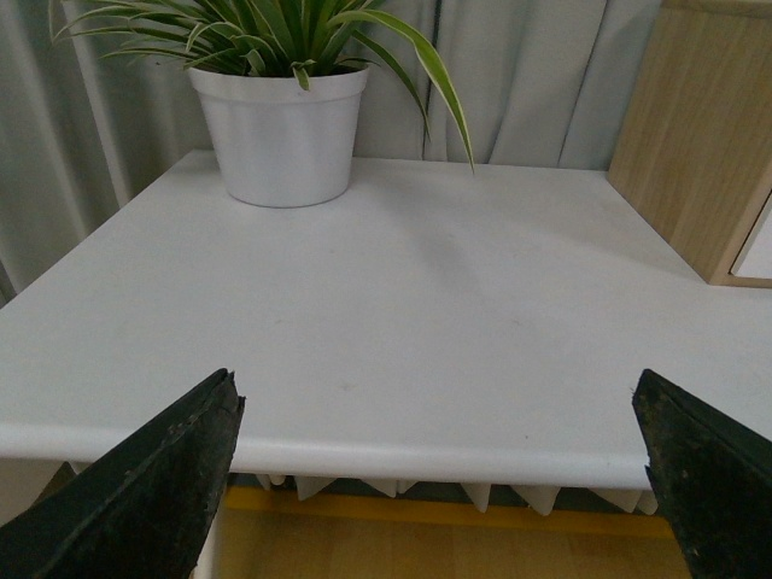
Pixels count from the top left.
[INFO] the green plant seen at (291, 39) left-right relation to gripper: Left
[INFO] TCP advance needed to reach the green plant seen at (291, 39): 38.1 centimetres
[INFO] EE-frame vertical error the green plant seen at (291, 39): 5.3 centimetres up
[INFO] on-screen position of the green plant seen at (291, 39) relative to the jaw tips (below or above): Above
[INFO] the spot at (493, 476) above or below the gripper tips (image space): Below
